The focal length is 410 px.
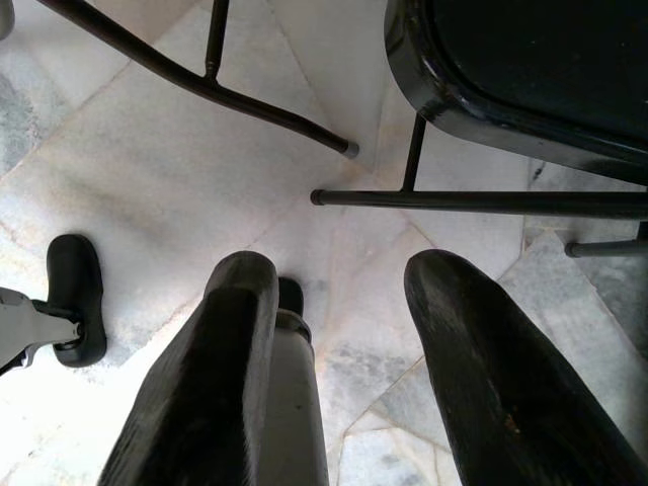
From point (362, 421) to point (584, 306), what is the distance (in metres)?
0.400

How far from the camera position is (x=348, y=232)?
0.632 meters

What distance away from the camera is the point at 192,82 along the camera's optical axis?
434mm

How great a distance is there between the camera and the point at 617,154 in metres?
0.211

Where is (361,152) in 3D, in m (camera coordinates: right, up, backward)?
(0.055, 0.131, -0.626)

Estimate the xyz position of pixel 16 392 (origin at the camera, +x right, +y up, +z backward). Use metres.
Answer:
(-0.472, -0.235, -0.623)

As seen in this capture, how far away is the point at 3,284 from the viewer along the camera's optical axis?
0.618m

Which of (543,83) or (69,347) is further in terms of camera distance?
(69,347)

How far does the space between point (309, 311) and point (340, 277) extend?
0.234 ft

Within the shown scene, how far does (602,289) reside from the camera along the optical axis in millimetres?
659

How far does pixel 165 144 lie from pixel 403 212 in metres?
0.376

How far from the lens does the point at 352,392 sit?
644 mm

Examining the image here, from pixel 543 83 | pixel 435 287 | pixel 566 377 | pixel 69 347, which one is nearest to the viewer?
pixel 566 377

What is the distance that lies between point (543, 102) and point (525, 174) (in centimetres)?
48.6

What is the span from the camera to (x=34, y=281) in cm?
62.2

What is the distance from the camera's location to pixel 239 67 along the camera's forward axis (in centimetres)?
61.3

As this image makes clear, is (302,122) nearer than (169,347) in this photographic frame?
No

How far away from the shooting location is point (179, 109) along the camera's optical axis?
0.613 metres

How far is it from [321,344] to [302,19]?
0.496 m

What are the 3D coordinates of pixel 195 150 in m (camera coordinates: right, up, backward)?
(-0.196, 0.133, -0.618)

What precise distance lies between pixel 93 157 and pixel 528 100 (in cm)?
61.4

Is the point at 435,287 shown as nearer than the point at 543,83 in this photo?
Yes

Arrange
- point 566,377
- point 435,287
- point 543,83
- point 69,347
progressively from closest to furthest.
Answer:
1. point 566,377
2. point 435,287
3. point 543,83
4. point 69,347
